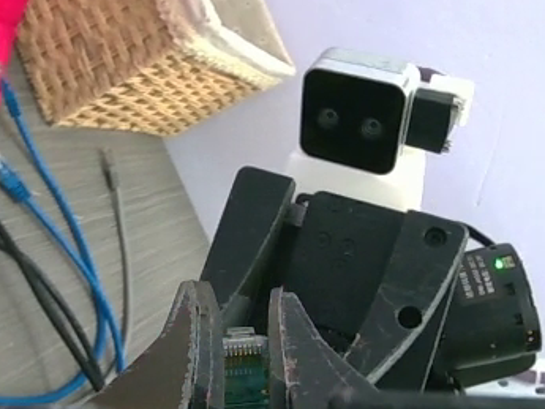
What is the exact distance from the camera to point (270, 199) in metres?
0.231

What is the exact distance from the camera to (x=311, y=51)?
754 millimetres

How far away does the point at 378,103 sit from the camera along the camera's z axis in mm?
239

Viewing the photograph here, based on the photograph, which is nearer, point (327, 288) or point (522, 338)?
point (327, 288)

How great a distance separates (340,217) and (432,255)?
4.0 cm

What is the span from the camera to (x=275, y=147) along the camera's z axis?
76.8 cm

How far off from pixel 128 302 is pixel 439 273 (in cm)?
38.9

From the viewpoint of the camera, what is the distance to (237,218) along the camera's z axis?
226 mm

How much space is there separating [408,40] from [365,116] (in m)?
0.521

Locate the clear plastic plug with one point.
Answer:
(245, 371)

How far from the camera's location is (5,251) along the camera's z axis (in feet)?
1.428

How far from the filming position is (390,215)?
0.773 feet

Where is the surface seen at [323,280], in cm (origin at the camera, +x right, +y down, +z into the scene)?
(1.9, 2.8, 23.0)

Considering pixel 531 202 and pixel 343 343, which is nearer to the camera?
pixel 343 343

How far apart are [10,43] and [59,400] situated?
29.9 cm

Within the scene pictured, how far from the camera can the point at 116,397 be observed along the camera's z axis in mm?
80

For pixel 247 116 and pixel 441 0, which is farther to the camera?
pixel 247 116

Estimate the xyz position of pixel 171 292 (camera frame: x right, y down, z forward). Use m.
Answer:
(-0.103, 0.090, 0.628)
